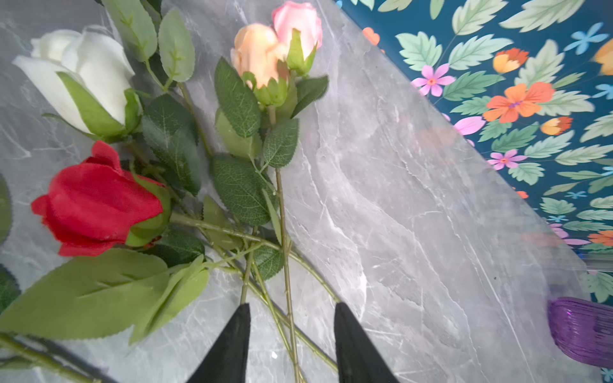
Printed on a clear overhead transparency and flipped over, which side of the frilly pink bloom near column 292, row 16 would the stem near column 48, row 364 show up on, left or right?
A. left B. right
B.
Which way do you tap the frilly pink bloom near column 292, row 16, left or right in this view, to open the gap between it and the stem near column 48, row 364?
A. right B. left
A.
